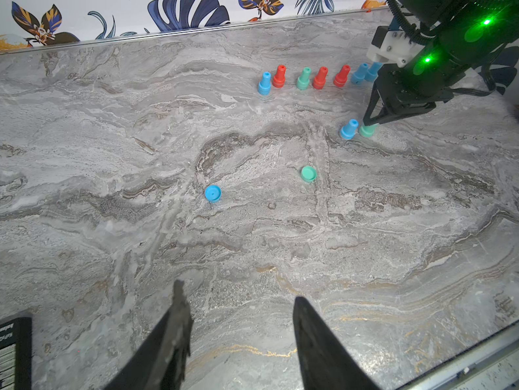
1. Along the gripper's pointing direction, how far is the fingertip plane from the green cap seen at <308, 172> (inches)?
11 inches
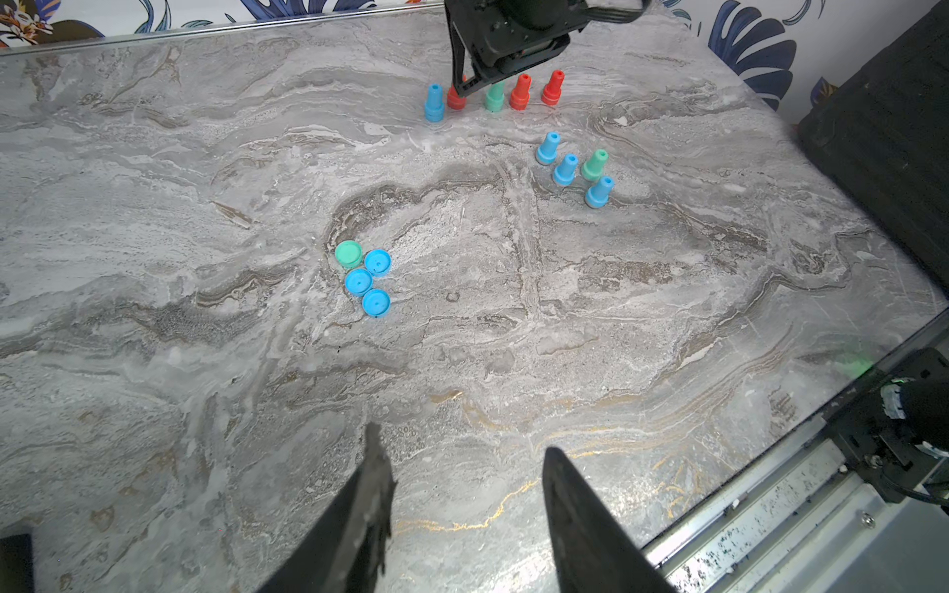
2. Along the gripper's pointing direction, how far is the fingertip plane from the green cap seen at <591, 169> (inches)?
15 inches
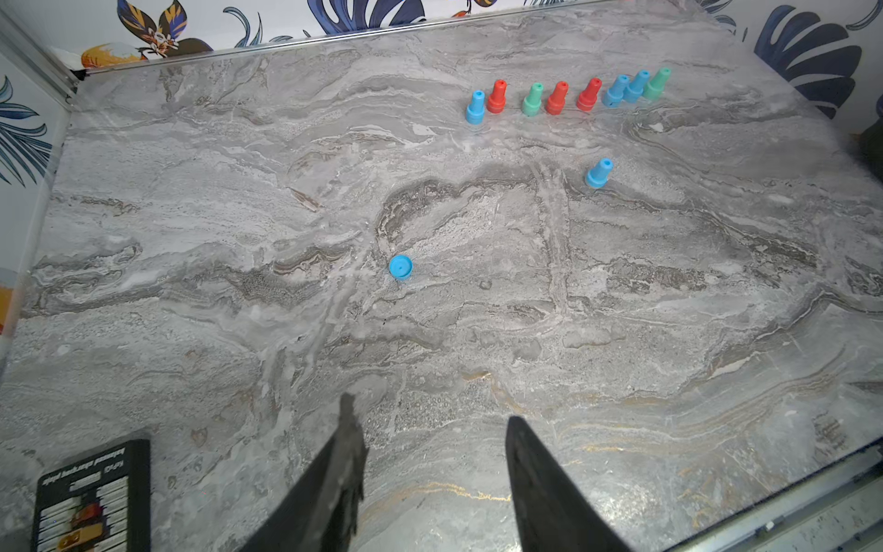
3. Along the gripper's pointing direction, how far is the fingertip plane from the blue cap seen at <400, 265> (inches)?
10 inches
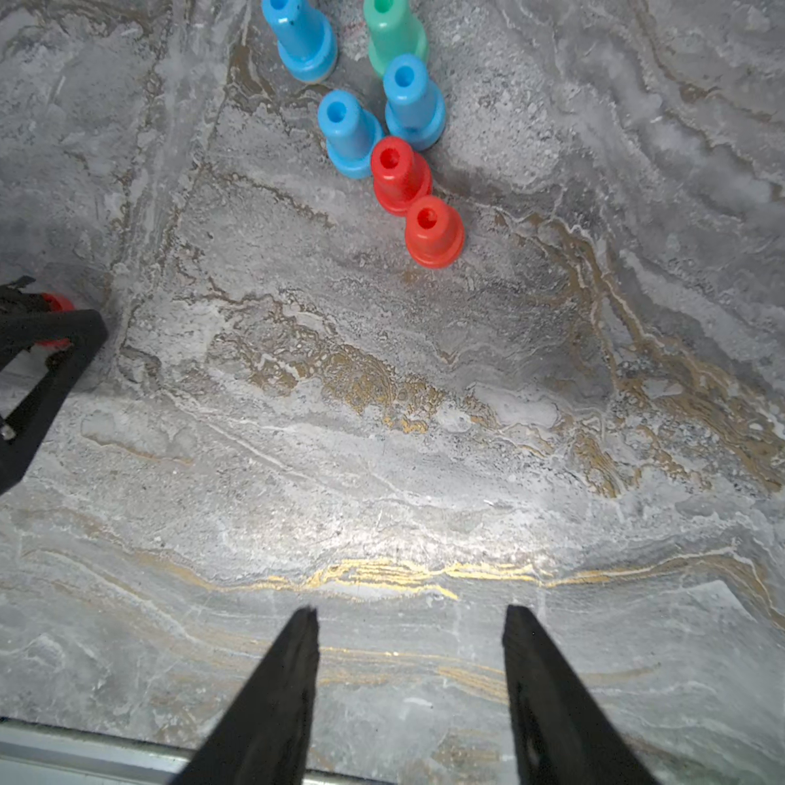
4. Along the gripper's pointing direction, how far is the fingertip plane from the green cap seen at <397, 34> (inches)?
6 inches
